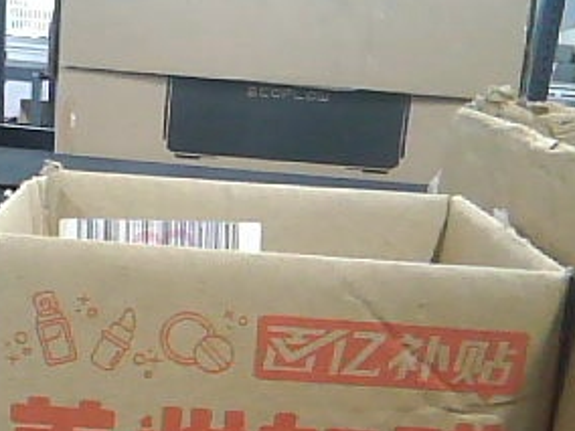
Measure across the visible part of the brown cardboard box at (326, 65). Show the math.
Real size ≈ 50.1 cm
Opposite edges: (60, 46), (518, 79)
Size in the image = sqrt((518 - 60)^2 + (79 - 46)^2) = 459 px
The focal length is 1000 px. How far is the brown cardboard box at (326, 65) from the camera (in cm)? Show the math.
Depth = focal length * real size / size in the image = 1000 * 50.1 / 459 = 109.2 cm
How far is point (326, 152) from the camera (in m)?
1.128
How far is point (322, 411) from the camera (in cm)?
33.2
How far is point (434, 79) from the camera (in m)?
1.118
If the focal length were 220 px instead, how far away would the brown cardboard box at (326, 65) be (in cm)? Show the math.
Depth = focal length * real size / size in the image = 220 * 50.1 / 459 = 24.0 cm
